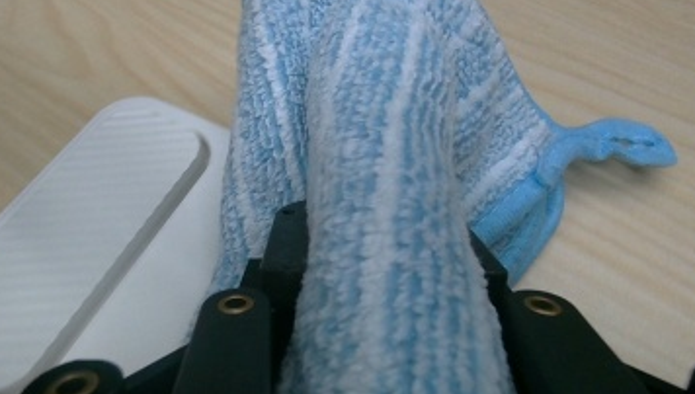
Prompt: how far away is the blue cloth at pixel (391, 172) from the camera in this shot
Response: About 7.3 cm.

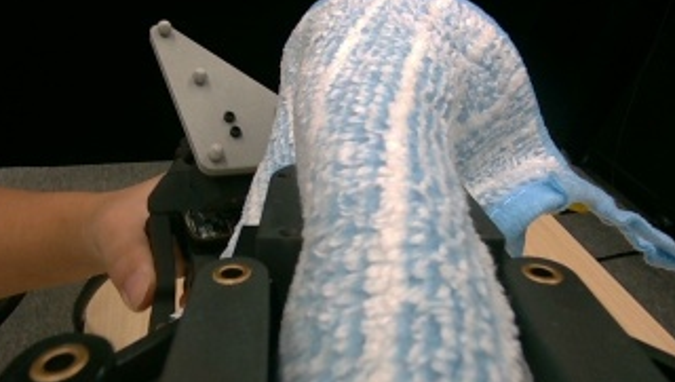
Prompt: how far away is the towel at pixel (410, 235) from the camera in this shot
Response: About 6.8 cm.

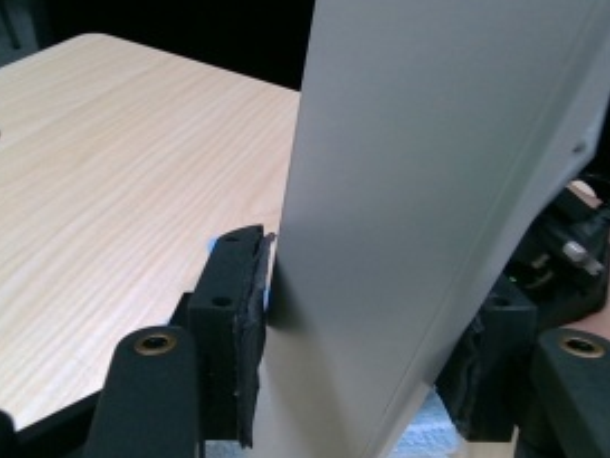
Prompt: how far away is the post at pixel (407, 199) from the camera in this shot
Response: About 7.1 cm.

